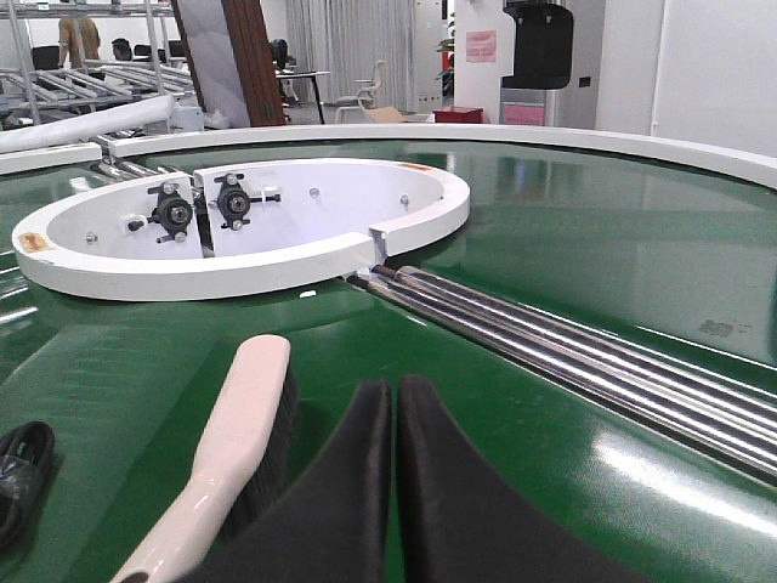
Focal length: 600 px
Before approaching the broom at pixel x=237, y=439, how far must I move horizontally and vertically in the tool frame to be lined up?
left: 65 mm; down: 93 mm

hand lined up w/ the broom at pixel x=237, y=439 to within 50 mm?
no

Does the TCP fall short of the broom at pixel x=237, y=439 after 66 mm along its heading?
yes

